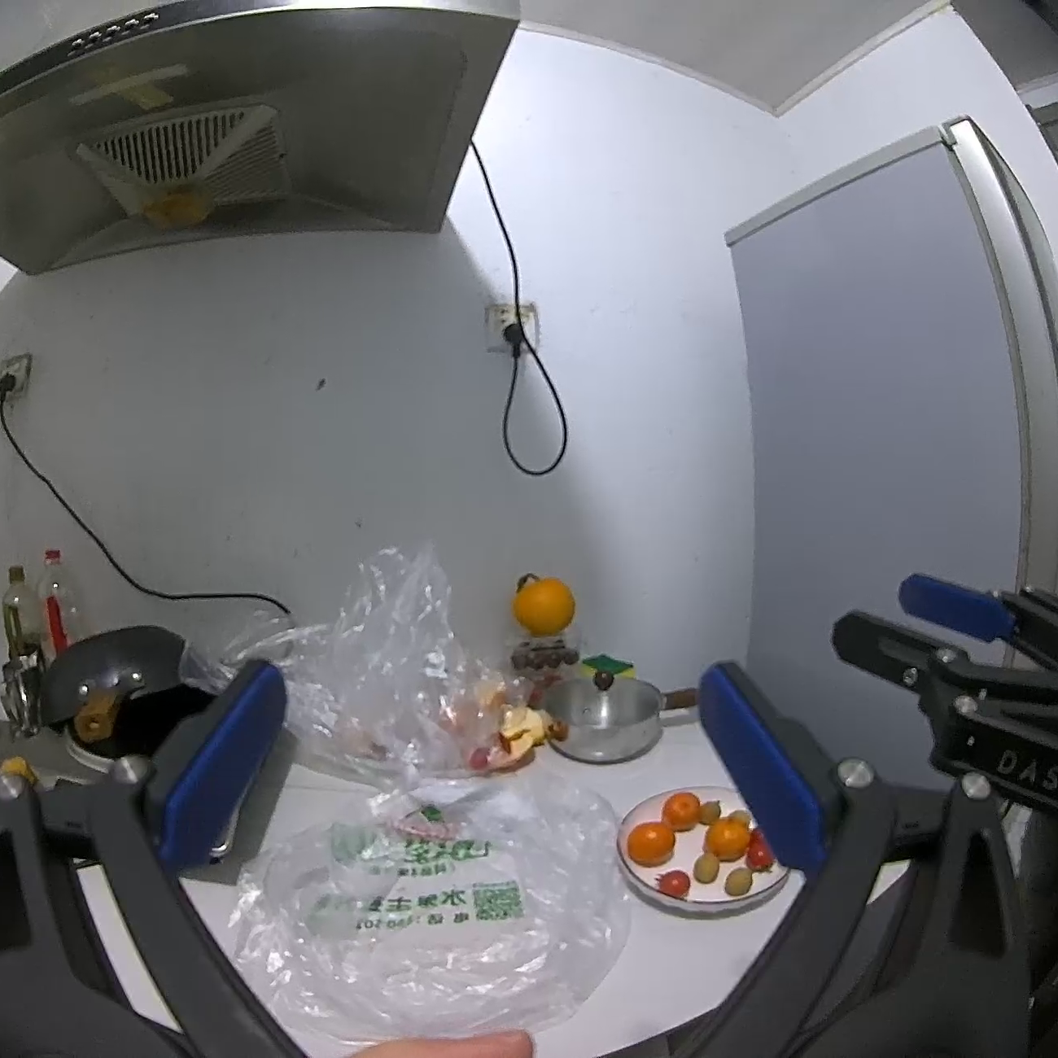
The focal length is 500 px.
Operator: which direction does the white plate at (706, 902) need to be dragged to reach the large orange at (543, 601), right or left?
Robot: Left
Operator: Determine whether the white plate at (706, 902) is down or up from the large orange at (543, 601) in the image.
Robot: Down
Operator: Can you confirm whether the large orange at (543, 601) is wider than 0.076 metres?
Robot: Yes
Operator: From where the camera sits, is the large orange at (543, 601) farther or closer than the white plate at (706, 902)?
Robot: Farther
